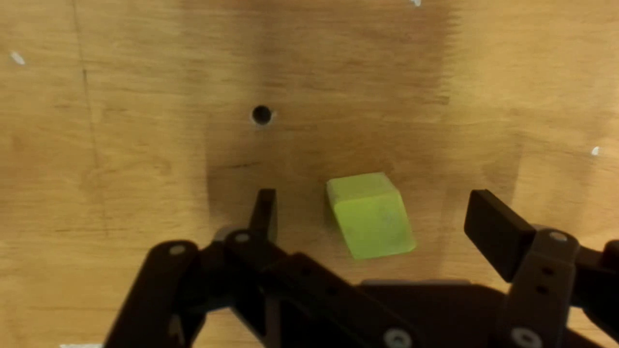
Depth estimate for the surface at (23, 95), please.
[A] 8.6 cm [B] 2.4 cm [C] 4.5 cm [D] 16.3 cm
[D] 16.3 cm
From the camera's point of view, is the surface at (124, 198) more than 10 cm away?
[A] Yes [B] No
[A] Yes
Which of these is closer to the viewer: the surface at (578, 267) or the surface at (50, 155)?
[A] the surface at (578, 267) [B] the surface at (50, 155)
[A] the surface at (578, 267)
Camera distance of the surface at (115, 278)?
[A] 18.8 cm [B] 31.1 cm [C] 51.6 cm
[A] 18.8 cm
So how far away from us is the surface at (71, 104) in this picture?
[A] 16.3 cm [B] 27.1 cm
[A] 16.3 cm
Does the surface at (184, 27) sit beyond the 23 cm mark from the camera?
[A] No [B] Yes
[A] No
